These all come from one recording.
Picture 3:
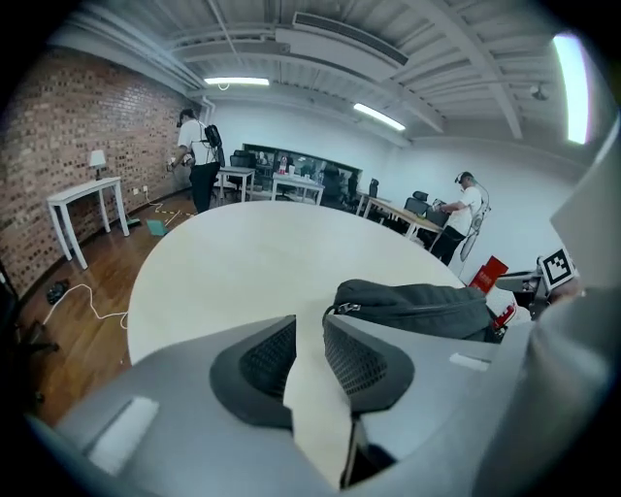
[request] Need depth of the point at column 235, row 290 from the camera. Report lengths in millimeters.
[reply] 224
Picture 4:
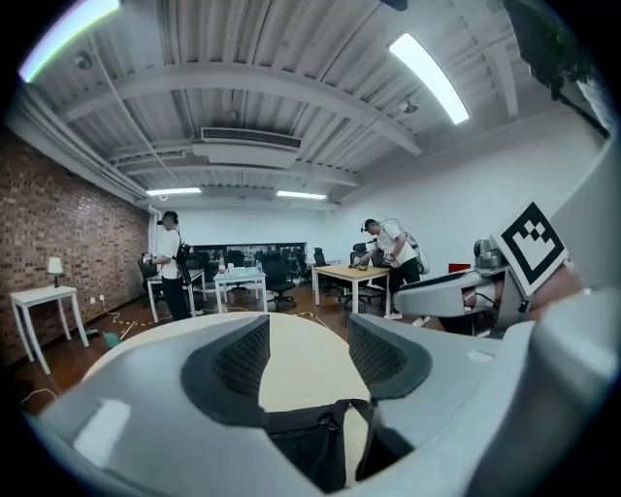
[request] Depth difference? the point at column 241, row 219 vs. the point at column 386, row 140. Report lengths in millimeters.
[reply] 1946
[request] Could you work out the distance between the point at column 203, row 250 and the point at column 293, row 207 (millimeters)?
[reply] 2908
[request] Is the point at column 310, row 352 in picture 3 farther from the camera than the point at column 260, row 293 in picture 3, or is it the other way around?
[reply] point at column 260, row 293 in picture 3
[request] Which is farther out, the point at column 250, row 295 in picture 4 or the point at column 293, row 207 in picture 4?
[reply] point at column 293, row 207 in picture 4
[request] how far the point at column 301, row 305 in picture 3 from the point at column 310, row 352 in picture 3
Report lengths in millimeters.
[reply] 78
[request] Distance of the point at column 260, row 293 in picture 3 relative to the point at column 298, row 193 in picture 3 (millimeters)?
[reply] 4302
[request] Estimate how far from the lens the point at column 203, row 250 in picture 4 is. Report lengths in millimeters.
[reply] 3665
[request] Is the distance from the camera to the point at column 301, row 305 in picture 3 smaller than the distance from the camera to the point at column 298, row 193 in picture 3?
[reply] Yep.
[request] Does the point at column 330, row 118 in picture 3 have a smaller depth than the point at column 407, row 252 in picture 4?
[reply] Nope.
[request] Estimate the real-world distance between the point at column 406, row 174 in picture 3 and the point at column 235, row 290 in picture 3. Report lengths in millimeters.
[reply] 4597
